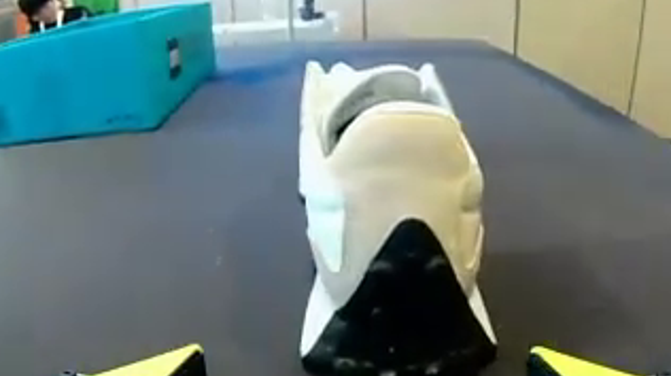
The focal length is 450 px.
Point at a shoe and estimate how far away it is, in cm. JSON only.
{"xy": [389, 175], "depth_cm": 15.8}
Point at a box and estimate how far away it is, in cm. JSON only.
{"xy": [107, 73], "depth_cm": 47.3}
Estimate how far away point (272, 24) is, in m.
2.057
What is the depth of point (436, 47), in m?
1.028
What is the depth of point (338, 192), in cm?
16.8
